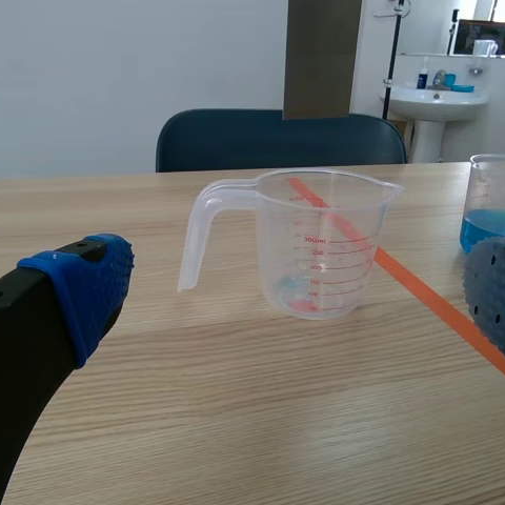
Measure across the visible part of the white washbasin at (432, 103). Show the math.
Real size ≈ 45.9 cm
Endpoints: (390, 102), (482, 106)
Size in the image = √((482 - 390)² + (106 - 102)²) = 92 px
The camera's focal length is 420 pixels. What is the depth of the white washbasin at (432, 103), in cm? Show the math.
Distance = focal length · real size / size in the image = 420 · 45.9 / 92 = 209.5 cm
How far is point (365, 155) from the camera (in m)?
0.75
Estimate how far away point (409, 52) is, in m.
2.29
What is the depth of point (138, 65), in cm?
124.4
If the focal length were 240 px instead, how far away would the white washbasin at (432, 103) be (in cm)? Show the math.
Distance = focal length · real size / size in the image = 240 · 45.9 / 92 = 119.7 cm
